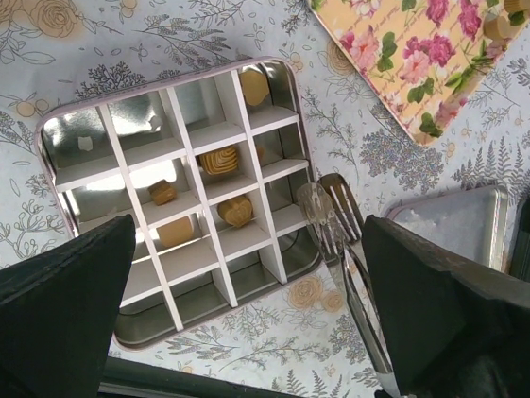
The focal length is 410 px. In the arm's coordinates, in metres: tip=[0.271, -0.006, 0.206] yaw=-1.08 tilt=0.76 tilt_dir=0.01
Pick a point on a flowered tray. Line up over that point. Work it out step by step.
Flowered tray: pixel (407, 34)
Going straight down, the gripper lands at: (165, 160)
Error right in the picture: about 0.245 m
Error up in the picture: about 0.099 m
Picture right, in the arm's axes = (cos(yaw), sin(yaw)) = (cos(-1.08), sin(-1.08)) = (0.471, -0.882)
Picture up, in the arm's axes = (-sin(yaw), cos(yaw)) = (0.882, 0.471)
Move = error right * picture right + error up * picture up = 0.245 * (0.471, -0.882) + 0.099 * (0.882, 0.471) = (0.203, -0.169) m
New position = tip + move = (0.271, -0.006) + (0.203, -0.169) = (0.474, -0.175) m
Distance to move = sqrt(0.203^2 + (-0.169)^2) = 0.264 m
Already lined up (within 0.02 m)? 0.264 >= 0.02, so no
